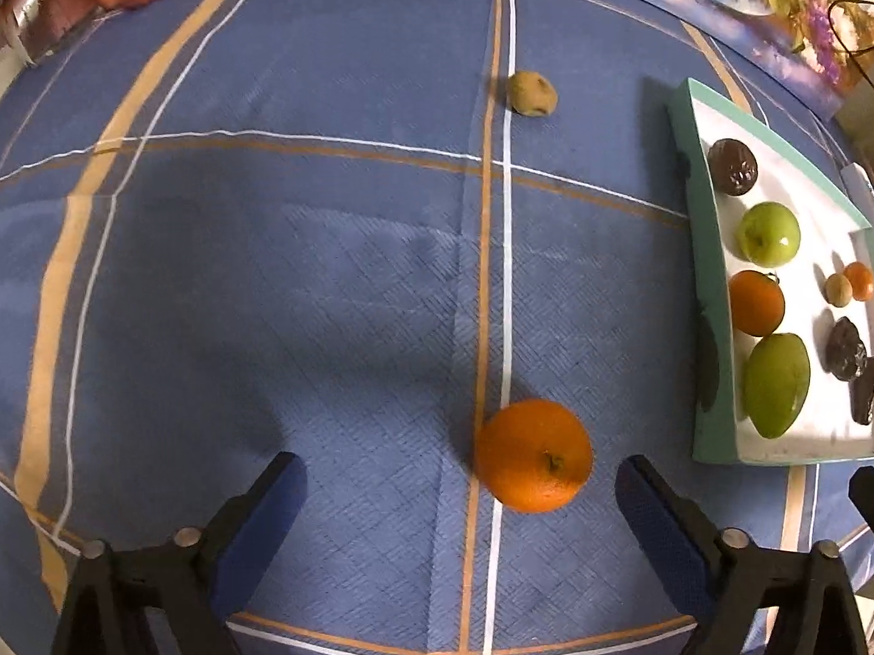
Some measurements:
Seen from the camera, the tabletop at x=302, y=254 lies at a depth of 138 millimeters.
The real-world width of the round orange is close to 37 millimeters.
Seen from the camera, the small knobbly tan fruit lies at a depth of 153 millimeters.
